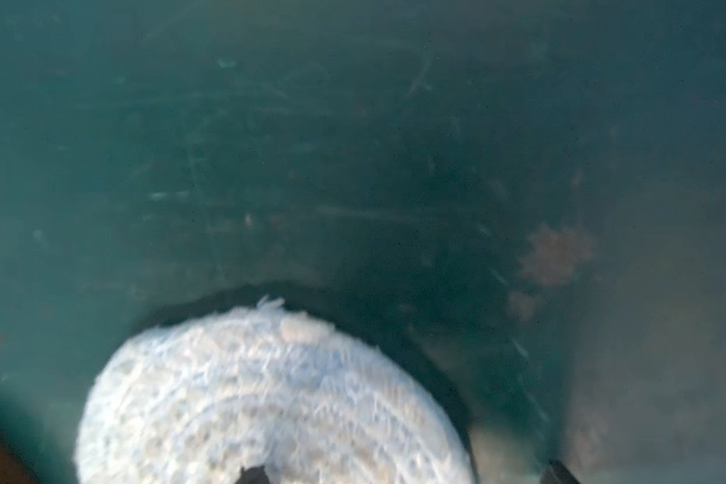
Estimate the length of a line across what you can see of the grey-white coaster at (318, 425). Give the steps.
Actual size ~ 10.4 cm
Edge pixels: (76, 460), (473, 460)
Size in pixels = 473 - 76 = 397 px
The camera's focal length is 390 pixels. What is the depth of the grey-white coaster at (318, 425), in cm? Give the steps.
Depth = focal length * actual size / size in pixels = 390 * 10.4 / 397 = 10.2 cm
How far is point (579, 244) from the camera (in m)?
0.087
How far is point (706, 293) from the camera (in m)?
0.086
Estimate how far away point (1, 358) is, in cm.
10.8
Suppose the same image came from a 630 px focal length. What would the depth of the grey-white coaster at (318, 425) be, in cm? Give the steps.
Depth = focal length * actual size / size in pixels = 630 * 10.4 / 397 = 16.5 cm
